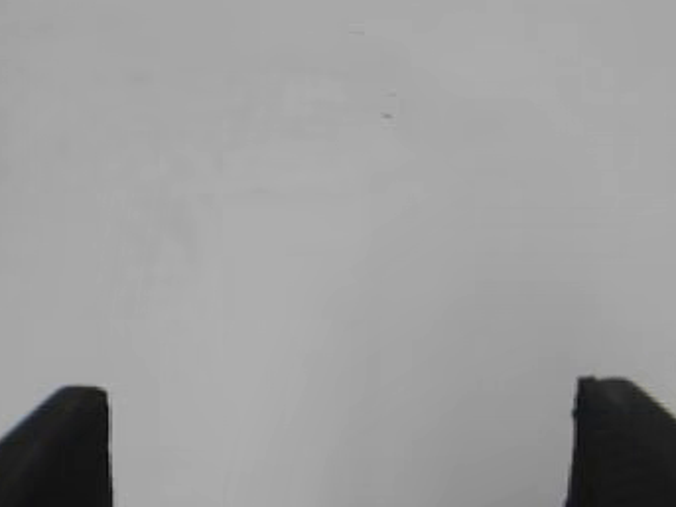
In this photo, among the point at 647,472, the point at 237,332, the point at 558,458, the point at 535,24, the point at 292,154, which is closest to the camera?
the point at 647,472

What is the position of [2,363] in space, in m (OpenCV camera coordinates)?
(-0.138, 0.045, 0.402)

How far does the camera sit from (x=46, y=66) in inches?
19.93

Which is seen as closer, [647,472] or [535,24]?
[647,472]

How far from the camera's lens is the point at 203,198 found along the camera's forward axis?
0.45 m

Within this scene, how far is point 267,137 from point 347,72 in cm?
6.0

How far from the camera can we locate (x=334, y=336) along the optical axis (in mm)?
406

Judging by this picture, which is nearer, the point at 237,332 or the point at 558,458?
the point at 558,458

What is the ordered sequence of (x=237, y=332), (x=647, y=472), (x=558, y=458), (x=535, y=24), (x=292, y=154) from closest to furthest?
(x=647, y=472)
(x=558, y=458)
(x=237, y=332)
(x=292, y=154)
(x=535, y=24)

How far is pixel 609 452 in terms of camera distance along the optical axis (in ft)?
0.34

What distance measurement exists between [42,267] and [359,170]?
0.495 feet

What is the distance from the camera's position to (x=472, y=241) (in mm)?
432

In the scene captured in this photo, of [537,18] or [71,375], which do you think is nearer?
[71,375]

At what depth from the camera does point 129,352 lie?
404 millimetres

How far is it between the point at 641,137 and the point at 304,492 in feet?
0.78

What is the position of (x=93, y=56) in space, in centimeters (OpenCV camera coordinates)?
(-12.8, -10.3, 51.0)

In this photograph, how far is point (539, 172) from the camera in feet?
1.49

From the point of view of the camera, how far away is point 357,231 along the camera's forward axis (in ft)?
1.44

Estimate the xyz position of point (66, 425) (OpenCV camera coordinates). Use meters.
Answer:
(-0.029, 0.018, 0.104)

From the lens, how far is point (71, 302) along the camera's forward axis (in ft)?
1.38

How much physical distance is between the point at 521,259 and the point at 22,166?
239mm

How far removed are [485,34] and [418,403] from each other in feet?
0.72

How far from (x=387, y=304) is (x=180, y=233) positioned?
0.332 feet
